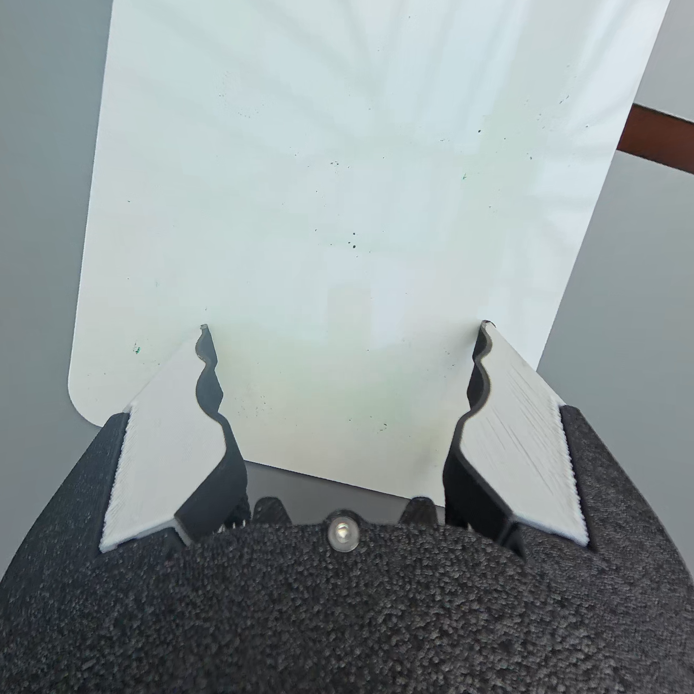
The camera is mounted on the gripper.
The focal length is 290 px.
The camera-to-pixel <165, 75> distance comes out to 13.0 centimeters.
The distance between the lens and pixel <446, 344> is 14.7 centimeters.
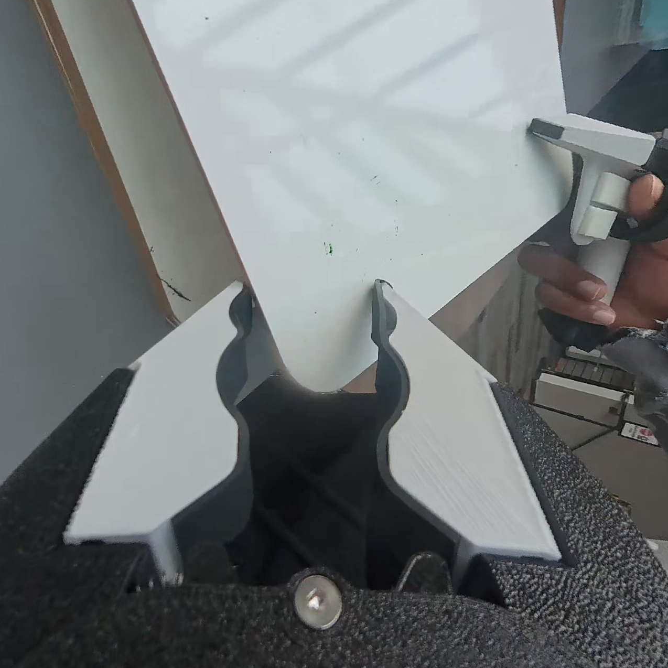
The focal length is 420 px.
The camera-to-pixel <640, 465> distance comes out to 395.7 centimeters.
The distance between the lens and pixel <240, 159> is 11.7 centimeters.
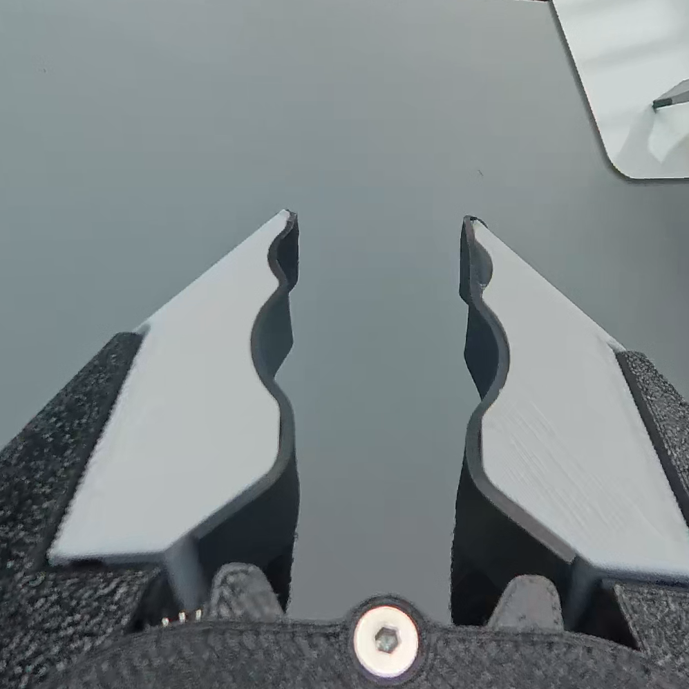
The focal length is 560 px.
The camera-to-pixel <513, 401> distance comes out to 8.3 centimeters.
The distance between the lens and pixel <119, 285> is 26.7 centimeters.
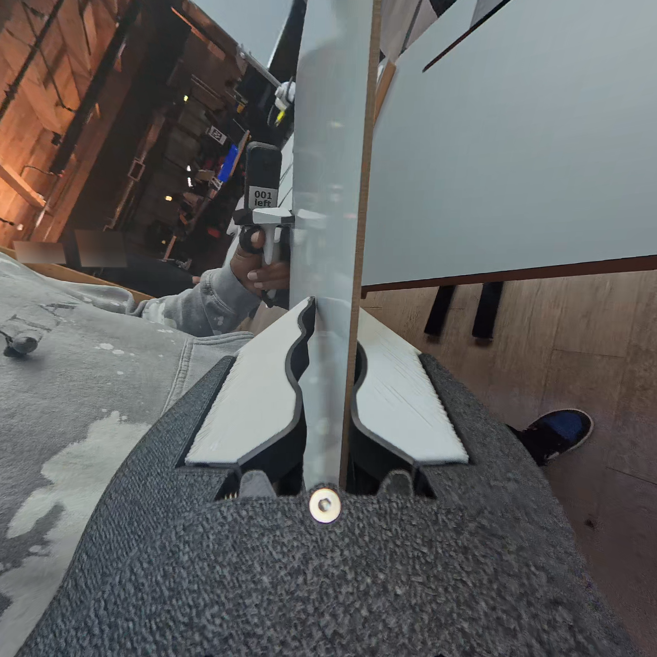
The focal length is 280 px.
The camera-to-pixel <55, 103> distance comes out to 497.1 centimeters.
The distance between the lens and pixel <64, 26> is 426.3 centimeters.
